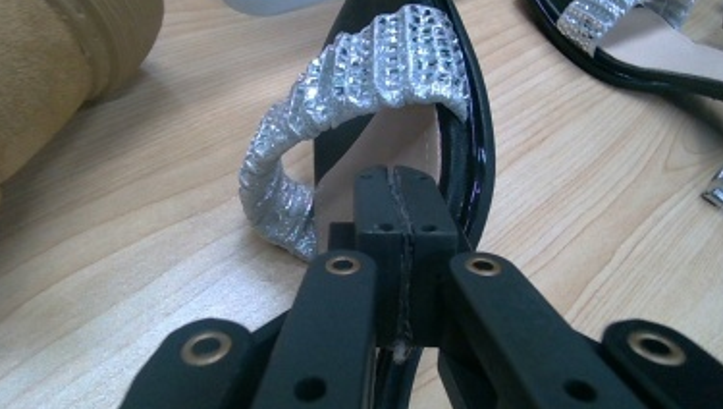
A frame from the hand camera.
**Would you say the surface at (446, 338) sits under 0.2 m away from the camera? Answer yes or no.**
Yes.

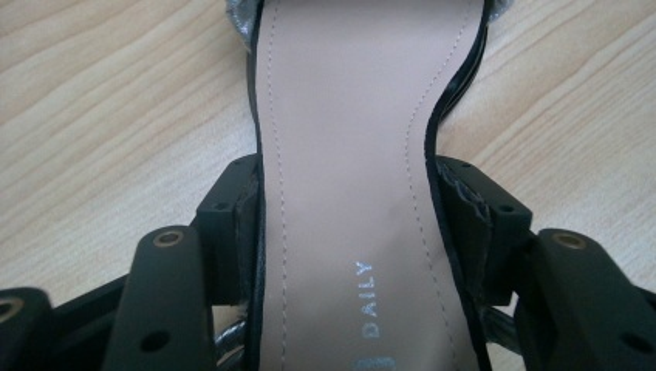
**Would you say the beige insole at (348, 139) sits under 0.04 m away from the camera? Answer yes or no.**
No.

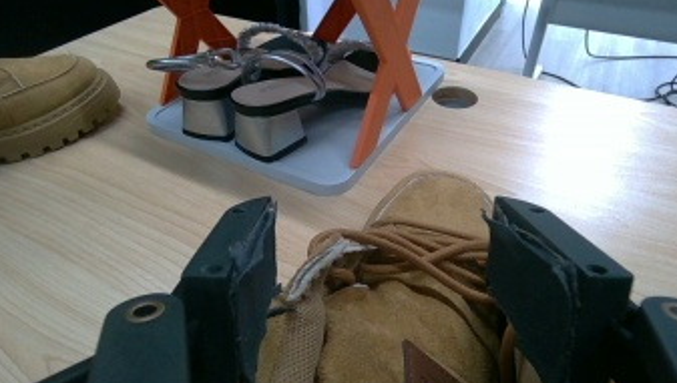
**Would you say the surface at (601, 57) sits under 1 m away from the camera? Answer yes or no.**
No.

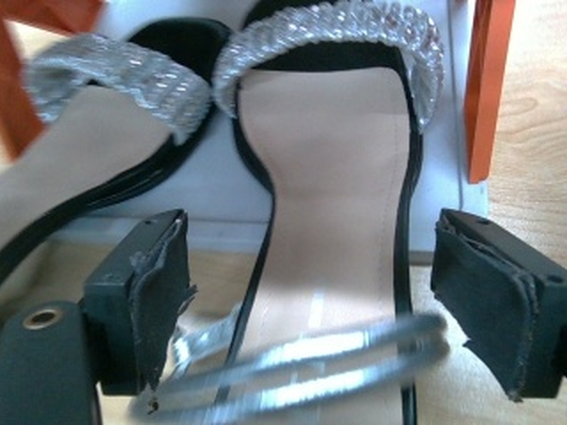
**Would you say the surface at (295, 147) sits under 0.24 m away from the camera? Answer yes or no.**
Yes.

